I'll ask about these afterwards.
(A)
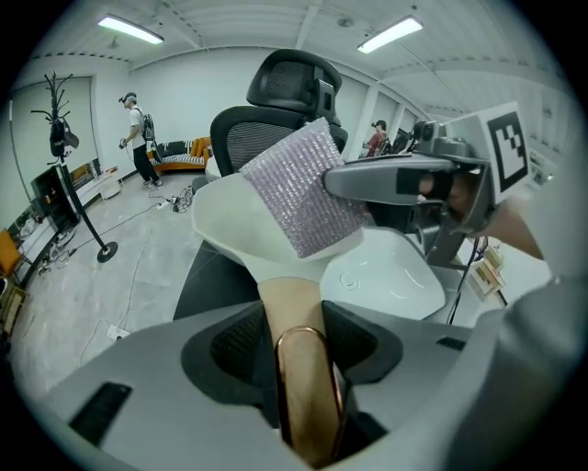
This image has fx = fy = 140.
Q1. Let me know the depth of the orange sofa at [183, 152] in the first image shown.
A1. 241.3 centimeters

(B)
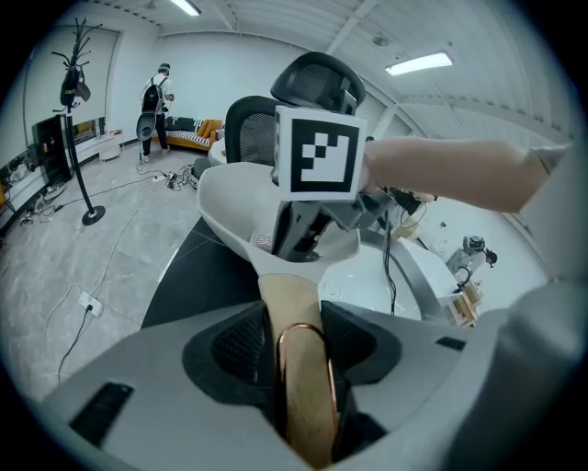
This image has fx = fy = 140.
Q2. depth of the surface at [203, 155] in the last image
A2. 219.1 centimeters

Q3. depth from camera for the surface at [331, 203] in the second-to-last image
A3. 13.2 centimeters

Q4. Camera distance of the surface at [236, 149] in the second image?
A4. 31.7 centimeters

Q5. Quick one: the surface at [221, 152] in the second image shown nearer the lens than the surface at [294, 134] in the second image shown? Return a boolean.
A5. false

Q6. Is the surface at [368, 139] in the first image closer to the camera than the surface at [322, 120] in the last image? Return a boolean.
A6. false

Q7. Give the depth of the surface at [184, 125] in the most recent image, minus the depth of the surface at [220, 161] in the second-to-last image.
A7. 182.6 centimeters

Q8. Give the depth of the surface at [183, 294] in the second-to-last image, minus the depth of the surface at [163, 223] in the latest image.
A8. -89.2 centimeters

